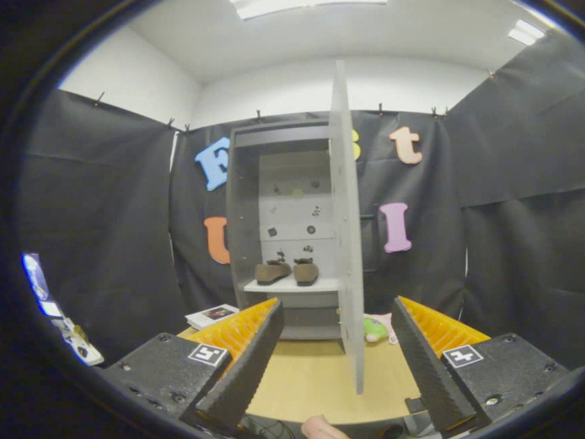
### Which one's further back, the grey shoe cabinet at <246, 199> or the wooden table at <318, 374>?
The grey shoe cabinet.

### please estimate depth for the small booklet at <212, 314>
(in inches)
35.5 inches.

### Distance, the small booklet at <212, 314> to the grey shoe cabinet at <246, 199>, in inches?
24.7 inches.

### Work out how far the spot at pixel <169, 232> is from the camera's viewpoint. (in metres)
1.275 metres.

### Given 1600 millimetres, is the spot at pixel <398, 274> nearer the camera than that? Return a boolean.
True

